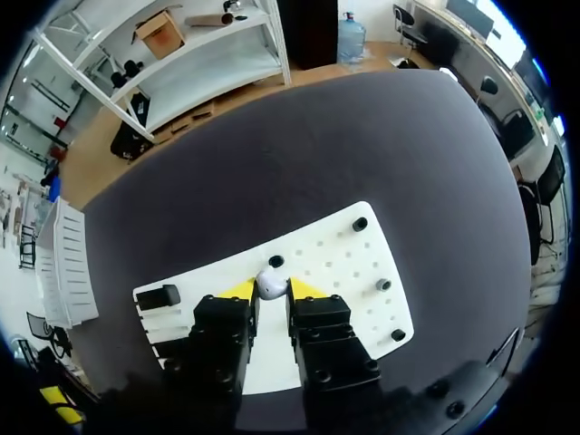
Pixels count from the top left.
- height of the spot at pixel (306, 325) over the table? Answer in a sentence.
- Its height is 3.8 inches.
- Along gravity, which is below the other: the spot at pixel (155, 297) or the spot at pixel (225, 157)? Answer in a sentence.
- It's the spot at pixel (225, 157).
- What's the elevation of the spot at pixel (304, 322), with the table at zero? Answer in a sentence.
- Its height is 3.8 inches.
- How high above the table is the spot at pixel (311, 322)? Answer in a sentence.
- It's 3.8 inches up.
